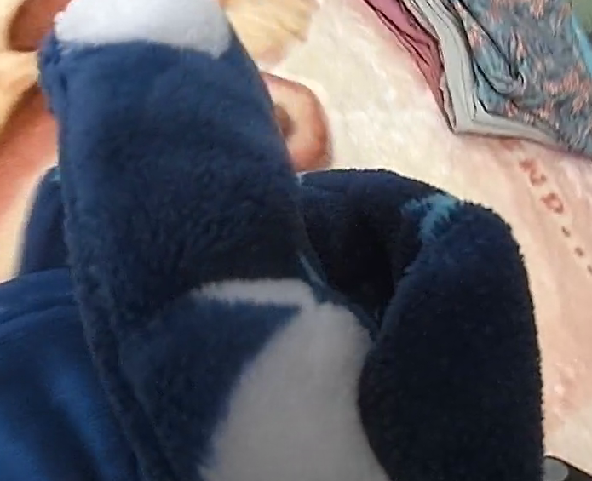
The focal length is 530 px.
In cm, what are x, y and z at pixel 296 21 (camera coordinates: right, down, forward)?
(-0.5, -19.6, 44.7)

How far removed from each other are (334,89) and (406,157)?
0.082 m

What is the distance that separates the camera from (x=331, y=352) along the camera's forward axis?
6.5 cm

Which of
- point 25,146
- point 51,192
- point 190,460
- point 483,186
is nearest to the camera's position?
point 190,460

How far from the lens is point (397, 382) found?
2.45 inches

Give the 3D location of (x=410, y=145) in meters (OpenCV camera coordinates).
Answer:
(0.094, -0.080, 0.429)

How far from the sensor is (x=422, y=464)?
0.058 metres

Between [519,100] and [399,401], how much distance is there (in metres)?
0.443

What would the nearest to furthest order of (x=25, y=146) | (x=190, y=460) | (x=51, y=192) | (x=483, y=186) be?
(x=190, y=460)
(x=51, y=192)
(x=25, y=146)
(x=483, y=186)

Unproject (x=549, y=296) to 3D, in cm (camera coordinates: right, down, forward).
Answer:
(21.1, 4.8, 40.4)

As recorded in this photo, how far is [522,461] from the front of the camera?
0.194 ft

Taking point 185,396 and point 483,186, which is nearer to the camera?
point 185,396

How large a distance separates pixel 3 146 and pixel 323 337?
0.301 metres

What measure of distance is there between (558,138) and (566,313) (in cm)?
18.4

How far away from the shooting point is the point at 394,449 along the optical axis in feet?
0.195

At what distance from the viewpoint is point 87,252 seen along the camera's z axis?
2.71 inches

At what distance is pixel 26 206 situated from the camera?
28.0 centimetres

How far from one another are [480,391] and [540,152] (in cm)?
49.3

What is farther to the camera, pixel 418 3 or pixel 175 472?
pixel 418 3

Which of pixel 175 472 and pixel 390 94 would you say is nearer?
pixel 175 472

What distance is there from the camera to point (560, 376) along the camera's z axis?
38.1 cm

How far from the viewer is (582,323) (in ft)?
1.351

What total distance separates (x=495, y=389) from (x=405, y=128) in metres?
0.398
